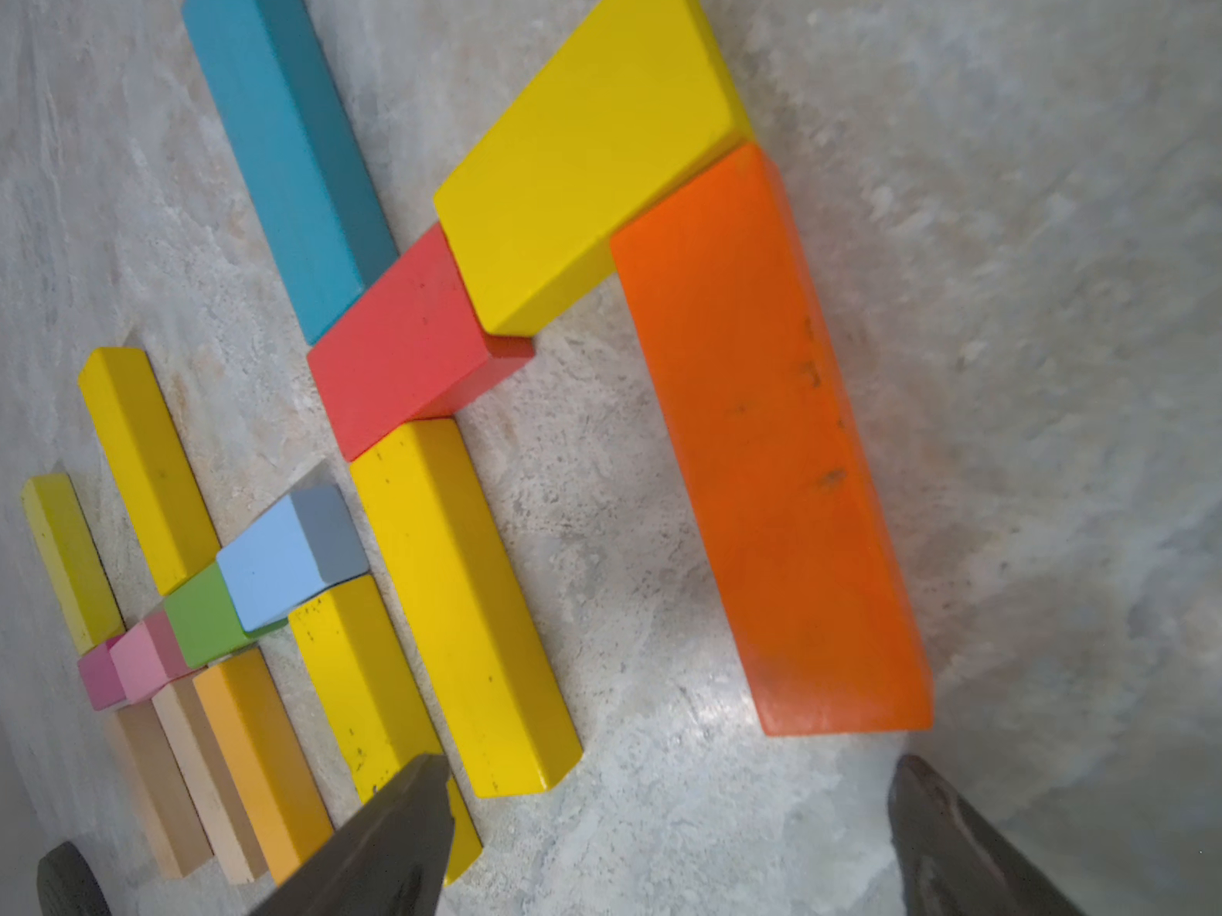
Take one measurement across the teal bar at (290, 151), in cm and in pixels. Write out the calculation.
Physical size ≈ 3.2 cm
Edges: (241, 170), (351, 129)
Size in the image = √((351 − 241)² + (170 − 129)²) = 117 px
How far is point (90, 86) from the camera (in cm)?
19.5
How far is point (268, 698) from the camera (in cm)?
21.2
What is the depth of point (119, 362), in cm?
20.6
